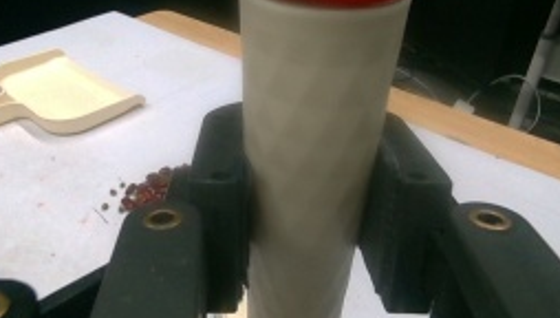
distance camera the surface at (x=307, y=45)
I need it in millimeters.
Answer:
Maybe 67 millimeters.
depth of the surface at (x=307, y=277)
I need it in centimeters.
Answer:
Roughly 9.6 centimeters.
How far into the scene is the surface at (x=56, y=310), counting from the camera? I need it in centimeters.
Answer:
The camera is 6.6 centimeters from the surface at (x=56, y=310).
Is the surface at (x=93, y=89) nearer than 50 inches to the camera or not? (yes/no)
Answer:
Yes.
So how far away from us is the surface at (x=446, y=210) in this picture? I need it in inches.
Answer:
3.0 inches from the camera.
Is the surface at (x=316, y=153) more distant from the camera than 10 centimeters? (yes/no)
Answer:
No.
